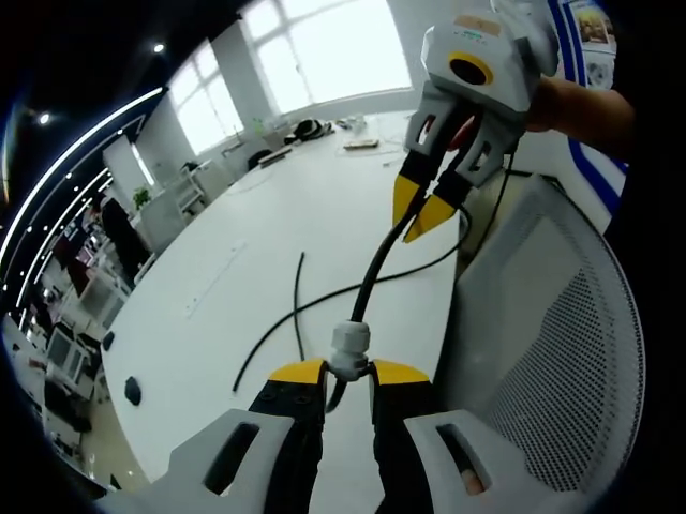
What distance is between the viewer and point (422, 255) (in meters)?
0.428

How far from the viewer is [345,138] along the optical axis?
116.5 centimetres

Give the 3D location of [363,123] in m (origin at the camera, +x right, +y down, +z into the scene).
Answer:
(0.105, -0.853, 1.253)

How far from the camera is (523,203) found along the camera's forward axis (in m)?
0.204

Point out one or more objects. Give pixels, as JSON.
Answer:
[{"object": "black cable", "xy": [376, 272]}, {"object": "white cable gland", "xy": [349, 348]}]

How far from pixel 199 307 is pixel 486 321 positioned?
61.3cm

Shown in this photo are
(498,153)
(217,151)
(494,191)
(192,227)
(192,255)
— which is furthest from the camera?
(217,151)

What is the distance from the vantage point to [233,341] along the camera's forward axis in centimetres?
39.3

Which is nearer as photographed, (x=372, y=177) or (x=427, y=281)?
(x=427, y=281)

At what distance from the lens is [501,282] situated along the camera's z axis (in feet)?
0.800

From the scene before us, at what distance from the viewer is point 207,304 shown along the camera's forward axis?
0.488 metres

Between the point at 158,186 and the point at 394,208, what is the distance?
17.883 ft

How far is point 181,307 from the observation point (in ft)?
1.665

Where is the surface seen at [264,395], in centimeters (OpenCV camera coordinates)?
(-3.0, 5.0, 6.7)

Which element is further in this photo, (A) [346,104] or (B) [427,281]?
(A) [346,104]

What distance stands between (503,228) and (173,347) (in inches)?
28.00

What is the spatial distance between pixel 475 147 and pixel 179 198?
317.4cm

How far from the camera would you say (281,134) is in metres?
1.805
